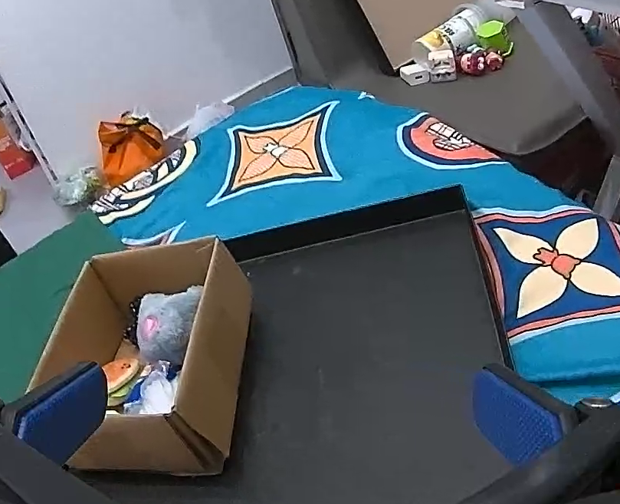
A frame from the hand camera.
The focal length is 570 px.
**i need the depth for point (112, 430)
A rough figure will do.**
40 centimeters

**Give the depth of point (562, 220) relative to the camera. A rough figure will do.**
53 centimeters

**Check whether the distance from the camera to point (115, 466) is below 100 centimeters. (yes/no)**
Yes

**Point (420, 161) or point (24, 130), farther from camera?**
Point (24, 130)

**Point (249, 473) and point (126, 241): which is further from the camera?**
Point (126, 241)

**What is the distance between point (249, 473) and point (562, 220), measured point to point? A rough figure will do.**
38 centimeters

